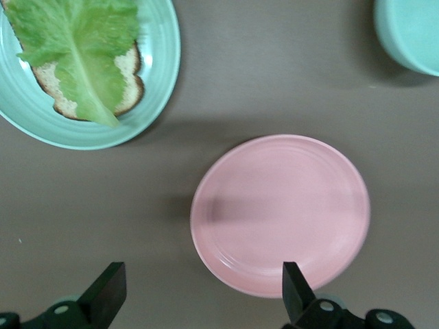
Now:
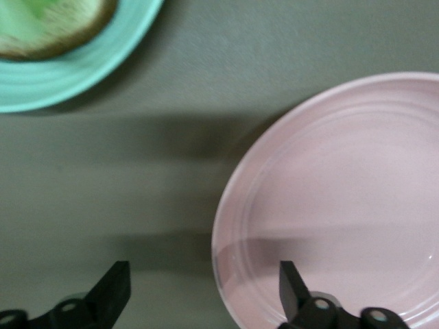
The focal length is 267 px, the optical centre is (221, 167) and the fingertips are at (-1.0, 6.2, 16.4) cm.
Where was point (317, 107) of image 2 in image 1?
[259, 144]
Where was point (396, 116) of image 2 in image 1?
[299, 154]
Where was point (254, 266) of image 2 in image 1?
[213, 216]
